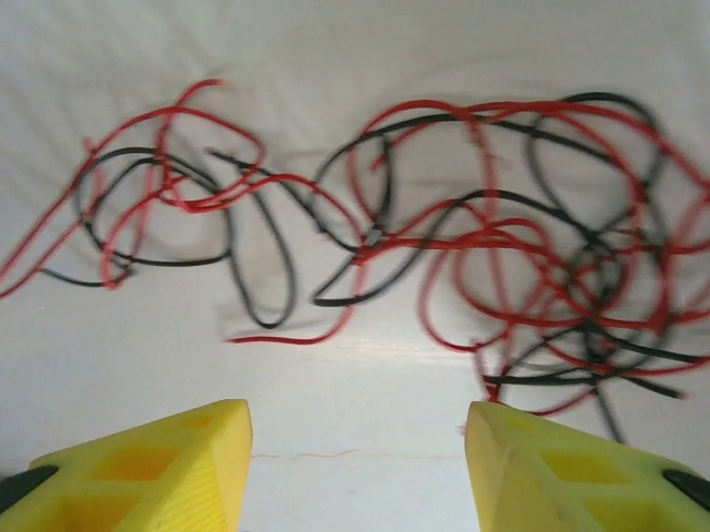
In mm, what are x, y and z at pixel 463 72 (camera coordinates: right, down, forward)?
(50, -87, 195)

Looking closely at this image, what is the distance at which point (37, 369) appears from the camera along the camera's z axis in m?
0.34

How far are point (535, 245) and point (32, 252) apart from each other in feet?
1.08

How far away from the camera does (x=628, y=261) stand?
0.19m

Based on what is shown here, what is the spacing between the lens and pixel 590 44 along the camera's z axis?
179 millimetres

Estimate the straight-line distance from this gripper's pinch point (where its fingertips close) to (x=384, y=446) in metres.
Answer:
0.18

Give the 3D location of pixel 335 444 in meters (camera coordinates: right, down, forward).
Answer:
(-0.011, 0.111, 0.270)

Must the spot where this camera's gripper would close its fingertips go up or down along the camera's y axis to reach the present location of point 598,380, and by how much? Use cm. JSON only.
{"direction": "down", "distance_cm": 2.2}

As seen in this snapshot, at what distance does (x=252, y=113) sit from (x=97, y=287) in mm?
167

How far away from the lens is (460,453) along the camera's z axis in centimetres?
24.6

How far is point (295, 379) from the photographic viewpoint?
0.27 meters

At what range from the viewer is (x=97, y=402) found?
326 millimetres

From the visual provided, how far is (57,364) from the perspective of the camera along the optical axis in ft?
1.08

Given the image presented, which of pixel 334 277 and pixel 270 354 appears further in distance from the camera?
pixel 270 354

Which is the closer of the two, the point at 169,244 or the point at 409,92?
the point at 409,92

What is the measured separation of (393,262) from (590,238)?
0.09 meters

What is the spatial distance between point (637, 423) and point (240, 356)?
8.68 inches

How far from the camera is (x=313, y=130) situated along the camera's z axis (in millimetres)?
223

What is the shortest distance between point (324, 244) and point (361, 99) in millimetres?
76

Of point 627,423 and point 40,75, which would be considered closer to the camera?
point 627,423

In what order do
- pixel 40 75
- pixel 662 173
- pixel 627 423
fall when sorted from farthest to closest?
pixel 40 75, pixel 627 423, pixel 662 173

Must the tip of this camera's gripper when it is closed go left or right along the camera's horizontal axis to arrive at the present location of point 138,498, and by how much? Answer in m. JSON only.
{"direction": "left", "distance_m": 0.030}

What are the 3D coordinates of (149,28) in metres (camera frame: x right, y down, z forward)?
(-0.111, -0.130, 0.235)

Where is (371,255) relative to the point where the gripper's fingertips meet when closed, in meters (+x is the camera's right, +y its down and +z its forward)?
(0.008, -0.039, 0.134)

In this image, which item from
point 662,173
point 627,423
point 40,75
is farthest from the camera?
point 40,75

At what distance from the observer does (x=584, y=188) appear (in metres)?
0.19

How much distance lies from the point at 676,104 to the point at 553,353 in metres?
0.12
